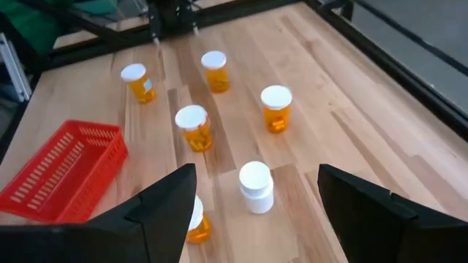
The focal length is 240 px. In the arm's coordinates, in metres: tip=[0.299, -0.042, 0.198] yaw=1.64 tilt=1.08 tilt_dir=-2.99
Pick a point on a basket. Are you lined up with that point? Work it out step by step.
Basket: pixel (53, 193)
Going straight down, the gripper lands: below the picture
Offset right in the picture ≈ -0.334 m
Offset up in the picture ≈ 0.109 m
Picture right, in the arm's axes = (cos(yaw), sin(yaw)) = (cos(1.64), sin(1.64)) = (-0.069, 0.998)
Picture up, in the arm's axes = (-sin(yaw), cos(yaw)) = (-0.998, -0.069)
Move = offset right · picture right + offset up · picture up = -0.334 · (-0.069, 0.998) + 0.109 · (-0.998, -0.069) = (-0.086, -0.341) m
New position = tip + move = (0.299, -0.042) + (-0.086, -0.341) = (0.213, -0.383) m
Distance to move = √((-0.086)² + (-0.341)²) = 0.352 m
Lined up (within 0.02 m)? 0.352 ≥ 0.02, so no
